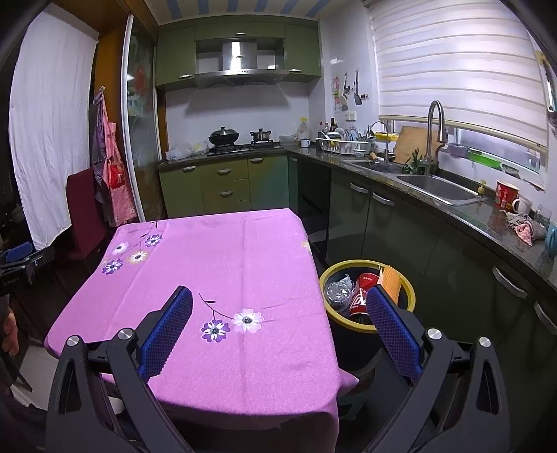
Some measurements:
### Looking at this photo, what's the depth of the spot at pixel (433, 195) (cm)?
62.1

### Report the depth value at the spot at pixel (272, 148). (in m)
2.031

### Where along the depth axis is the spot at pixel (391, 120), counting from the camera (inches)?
52.9

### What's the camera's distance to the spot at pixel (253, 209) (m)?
2.182

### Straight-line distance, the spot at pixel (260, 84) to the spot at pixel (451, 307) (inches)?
102.9

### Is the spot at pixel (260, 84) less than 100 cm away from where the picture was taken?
no

